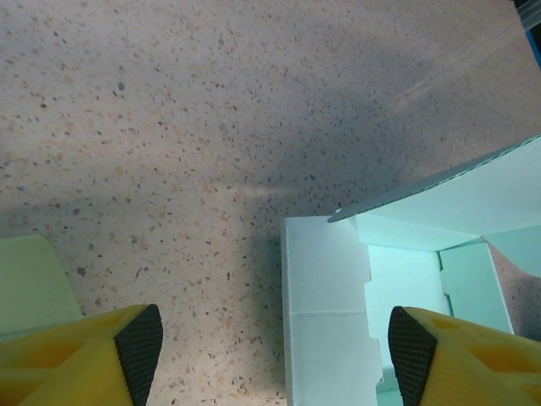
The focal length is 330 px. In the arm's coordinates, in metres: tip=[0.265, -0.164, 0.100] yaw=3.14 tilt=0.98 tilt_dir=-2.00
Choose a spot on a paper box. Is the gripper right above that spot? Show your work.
Paper box: pixel (408, 247)
Going straight down, the gripper lands at: (182, 328)
Gap right in the picture: about 0.172 m
Gap up in the picture: about 0.062 m
Picture right, in the arm's axes = (cos(yaw), sin(yaw)) = (cos(3.14), sin(3.14)) = (-1.000, 0.002)
Picture up, in the arm's axes = (-sin(yaw), cos(yaw)) = (-0.002, -1.000)
Move = gap right * picture right + gap up * picture up = 0.172 * (-1.000, 0.002) + 0.062 * (-0.002, -1.000) = (-0.172, -0.062) m
Target = tip + move = (0.265, -0.164) + (-0.172, -0.062) = (0.093, -0.226) m
Length of the move = sqrt((-0.172)^2 + (-0.062)^2) = 0.183 m
Lined up (within 0.02 m)? 0.183 >= 0.02, so no
